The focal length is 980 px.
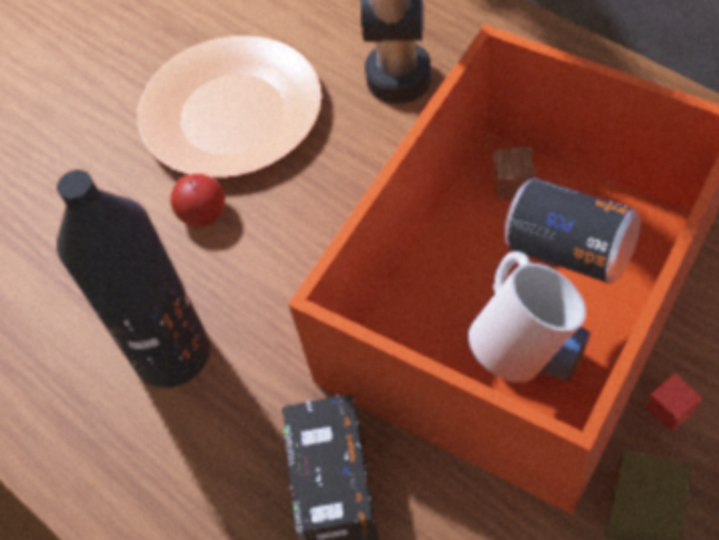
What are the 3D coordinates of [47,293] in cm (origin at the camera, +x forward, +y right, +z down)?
(114.7, -36.3, 2.7)

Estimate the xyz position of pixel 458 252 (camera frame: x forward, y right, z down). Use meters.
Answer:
(1.116, 0.113, -0.020)

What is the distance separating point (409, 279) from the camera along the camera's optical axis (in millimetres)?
1104

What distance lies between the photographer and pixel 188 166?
1201mm

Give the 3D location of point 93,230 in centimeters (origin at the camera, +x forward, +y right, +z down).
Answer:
(84.7, -22.9, -3.4)

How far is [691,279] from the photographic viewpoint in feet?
3.512

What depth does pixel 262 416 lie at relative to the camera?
1.038 metres

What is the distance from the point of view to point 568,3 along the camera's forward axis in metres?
1.373

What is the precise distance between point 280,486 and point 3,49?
0.770m

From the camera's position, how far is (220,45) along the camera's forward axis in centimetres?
130.3

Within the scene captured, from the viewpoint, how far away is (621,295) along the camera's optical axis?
3.496 feet

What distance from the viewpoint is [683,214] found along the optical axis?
1112mm

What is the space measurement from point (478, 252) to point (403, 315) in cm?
11.6

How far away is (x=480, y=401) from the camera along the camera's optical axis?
84.8cm
